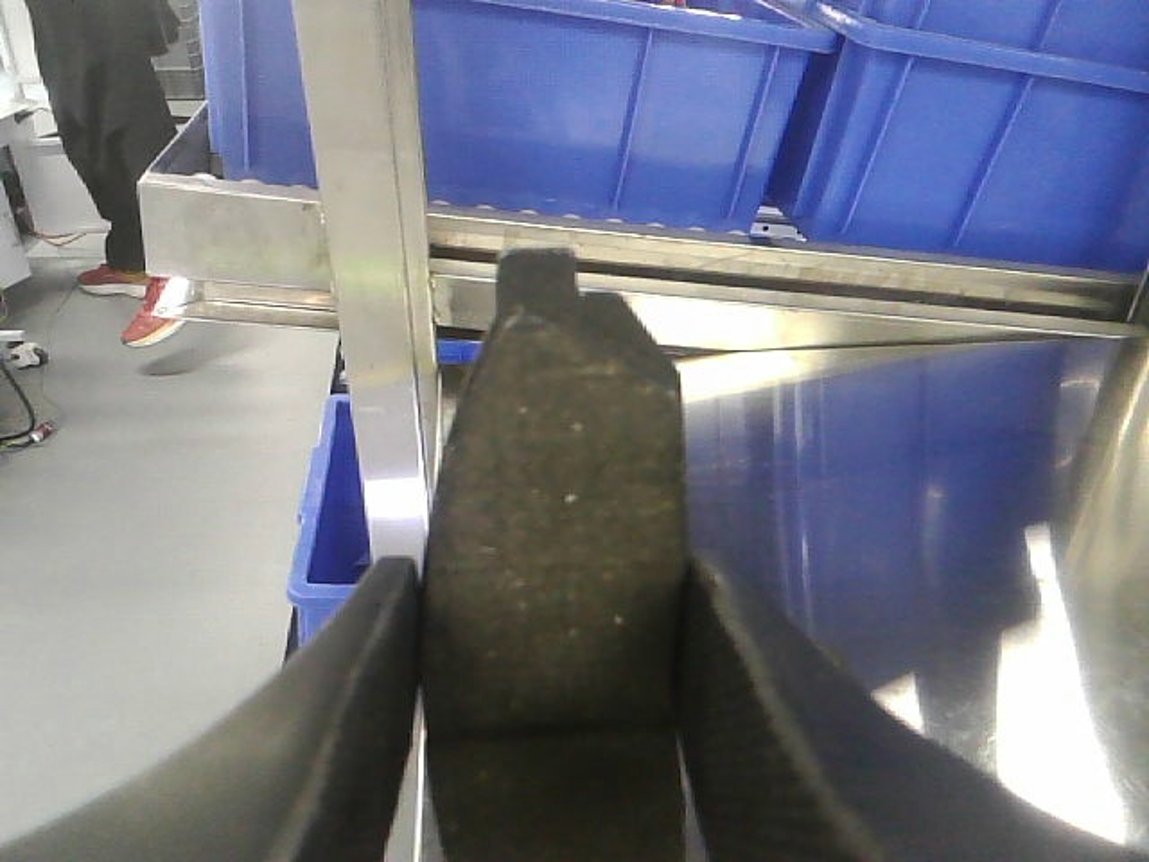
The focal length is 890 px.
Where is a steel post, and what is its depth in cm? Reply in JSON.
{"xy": [368, 270], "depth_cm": 58.5}
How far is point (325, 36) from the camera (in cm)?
50.7
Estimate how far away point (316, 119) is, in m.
0.53
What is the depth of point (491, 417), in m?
0.10
